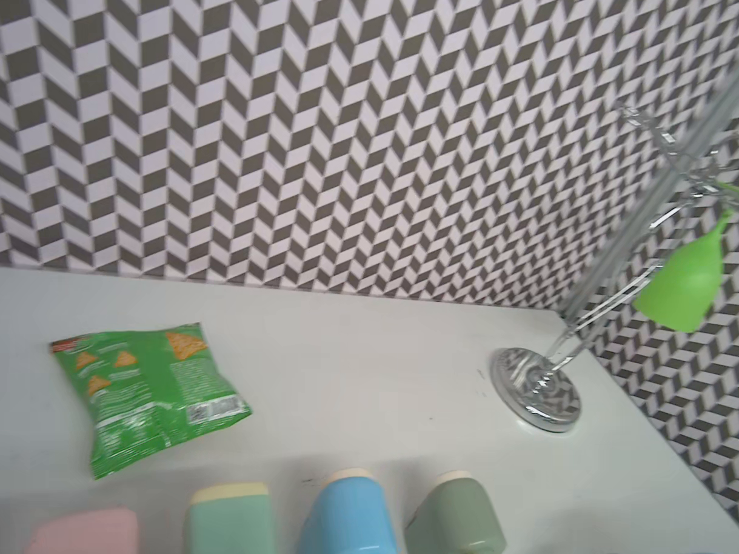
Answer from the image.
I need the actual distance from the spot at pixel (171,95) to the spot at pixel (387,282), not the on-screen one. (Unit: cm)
Around 38.1 centimetres.
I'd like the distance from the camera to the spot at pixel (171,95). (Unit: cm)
Around 44.3 centimetres.
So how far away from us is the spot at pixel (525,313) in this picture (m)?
Around 0.833 metres.
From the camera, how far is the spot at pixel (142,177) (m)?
Around 0.472 metres.
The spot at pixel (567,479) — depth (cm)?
Around 49.8 centimetres.
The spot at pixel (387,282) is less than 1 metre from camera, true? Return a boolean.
True
